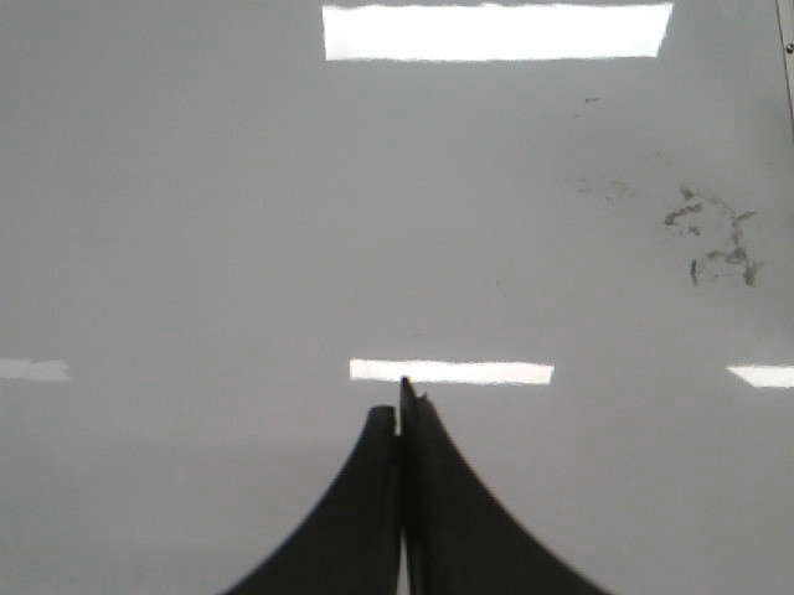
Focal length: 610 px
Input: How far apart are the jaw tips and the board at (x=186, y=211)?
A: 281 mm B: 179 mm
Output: A
